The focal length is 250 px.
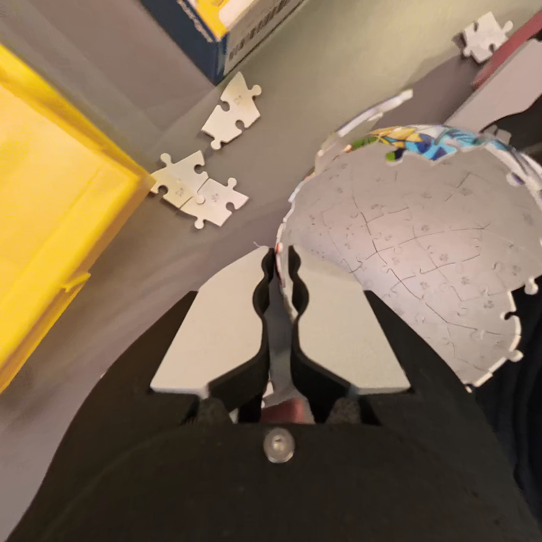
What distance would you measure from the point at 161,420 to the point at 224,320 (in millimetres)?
31

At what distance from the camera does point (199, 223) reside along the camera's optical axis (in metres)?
0.167

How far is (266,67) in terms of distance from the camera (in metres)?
0.155

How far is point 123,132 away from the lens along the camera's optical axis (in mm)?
149

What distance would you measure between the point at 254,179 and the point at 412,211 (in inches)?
3.91

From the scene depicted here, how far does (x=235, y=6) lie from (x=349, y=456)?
160mm

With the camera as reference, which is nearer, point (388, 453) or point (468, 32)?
point (388, 453)

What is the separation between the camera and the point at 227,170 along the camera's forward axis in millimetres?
166

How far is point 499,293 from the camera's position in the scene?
0.398ft

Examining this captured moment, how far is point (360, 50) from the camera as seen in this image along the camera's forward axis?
0.537 feet

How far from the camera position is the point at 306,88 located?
0.534 ft

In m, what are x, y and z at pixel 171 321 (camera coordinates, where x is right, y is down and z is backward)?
(-0.032, 0.016, -0.083)

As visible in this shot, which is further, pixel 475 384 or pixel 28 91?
pixel 475 384

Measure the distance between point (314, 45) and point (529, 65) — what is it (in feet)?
0.370

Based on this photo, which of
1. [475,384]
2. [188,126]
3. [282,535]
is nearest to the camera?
[282,535]

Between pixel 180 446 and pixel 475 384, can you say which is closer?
pixel 180 446

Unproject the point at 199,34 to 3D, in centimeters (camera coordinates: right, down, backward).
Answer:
(-3.3, -10.9, -11.6)

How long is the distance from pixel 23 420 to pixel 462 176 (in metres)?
0.289

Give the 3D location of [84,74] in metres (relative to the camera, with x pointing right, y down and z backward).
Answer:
(-0.100, -0.106, -0.139)

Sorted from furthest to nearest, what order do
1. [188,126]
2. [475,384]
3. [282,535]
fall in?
1. [188,126]
2. [475,384]
3. [282,535]

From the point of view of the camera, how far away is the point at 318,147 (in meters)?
0.174

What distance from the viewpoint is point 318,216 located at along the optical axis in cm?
12.7

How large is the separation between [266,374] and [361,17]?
0.218 metres
